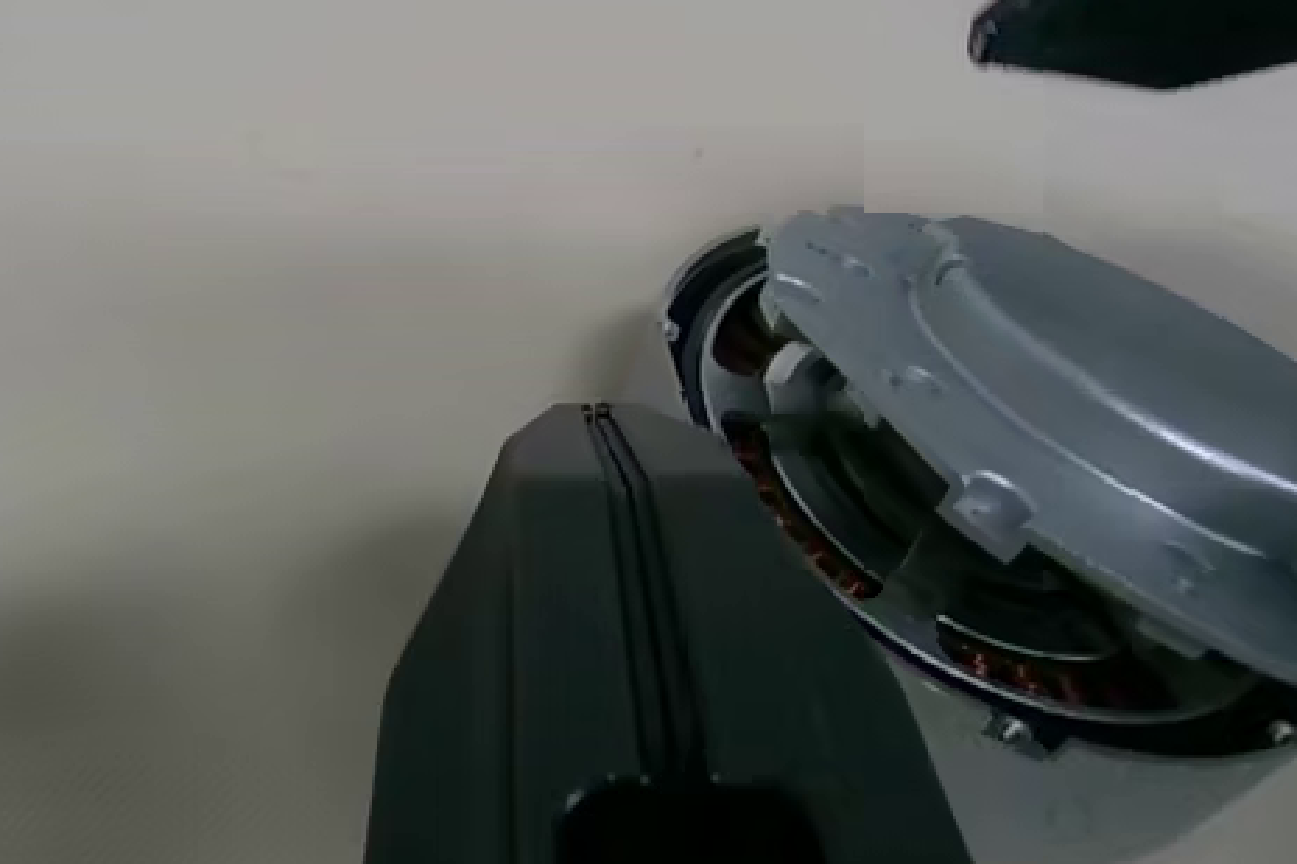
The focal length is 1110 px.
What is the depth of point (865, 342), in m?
0.131
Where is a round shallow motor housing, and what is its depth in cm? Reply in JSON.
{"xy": [1105, 521], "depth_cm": 11.3}
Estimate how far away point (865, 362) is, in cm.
12.9
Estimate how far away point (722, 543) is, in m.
0.071
